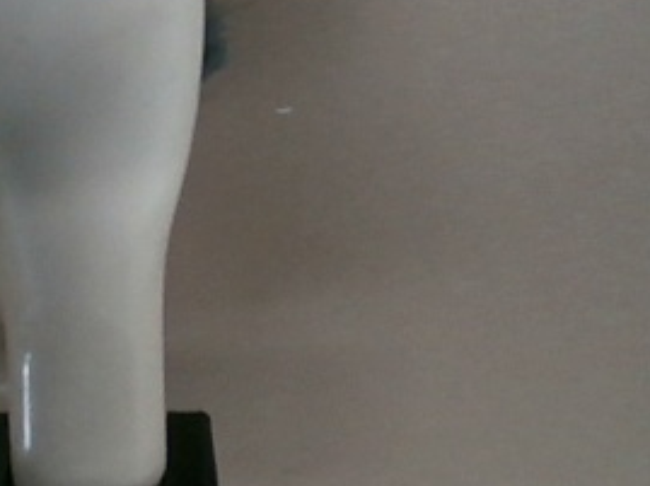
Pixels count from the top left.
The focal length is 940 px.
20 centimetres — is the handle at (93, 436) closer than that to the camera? Yes
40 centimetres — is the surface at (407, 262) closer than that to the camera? Yes
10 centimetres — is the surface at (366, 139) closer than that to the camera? No
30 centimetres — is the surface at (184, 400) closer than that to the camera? Yes
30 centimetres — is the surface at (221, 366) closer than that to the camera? Yes
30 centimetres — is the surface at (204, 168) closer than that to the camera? Yes
